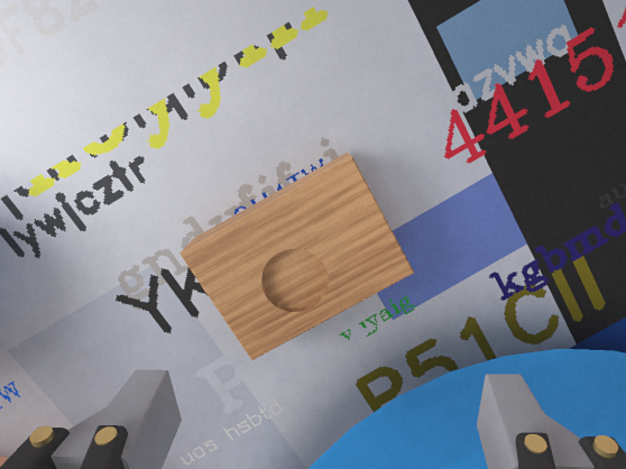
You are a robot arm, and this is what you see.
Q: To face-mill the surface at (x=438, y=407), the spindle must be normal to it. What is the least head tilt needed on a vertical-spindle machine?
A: 17 deg
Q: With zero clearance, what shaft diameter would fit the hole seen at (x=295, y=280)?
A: 2.5 cm
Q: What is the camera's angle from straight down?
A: 14 deg
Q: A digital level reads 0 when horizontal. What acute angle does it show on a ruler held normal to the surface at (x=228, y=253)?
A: 90 deg
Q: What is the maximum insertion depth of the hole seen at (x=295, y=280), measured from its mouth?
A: 0.4 cm
